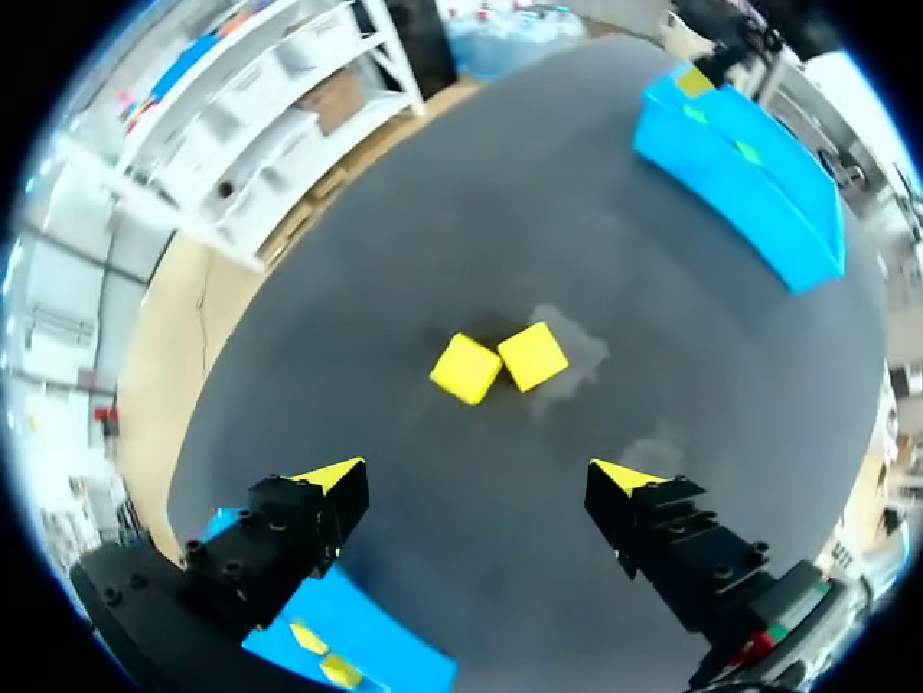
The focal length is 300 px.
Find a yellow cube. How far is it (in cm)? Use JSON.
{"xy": [534, 357], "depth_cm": 16.9}
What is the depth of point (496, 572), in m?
0.174
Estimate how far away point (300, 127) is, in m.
0.799
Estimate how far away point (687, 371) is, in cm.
17.8
